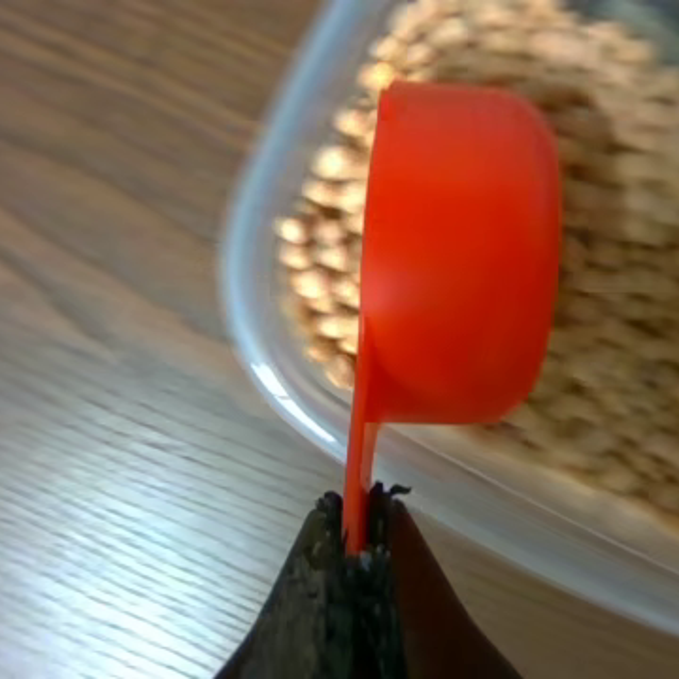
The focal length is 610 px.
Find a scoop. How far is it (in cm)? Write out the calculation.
Location: (463, 208)
Opposite edges: (360, 316), (547, 330)
Span in the image = √((547 − 360)² + (330 − 316)²) = 188 px
Real span ≈ 3.1 cm
Depth = focal length × real span / span in the image = 610 × 3.1 / 188 = 10.1 cm
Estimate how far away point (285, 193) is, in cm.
12.3
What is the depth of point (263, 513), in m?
0.196
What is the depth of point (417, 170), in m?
0.098
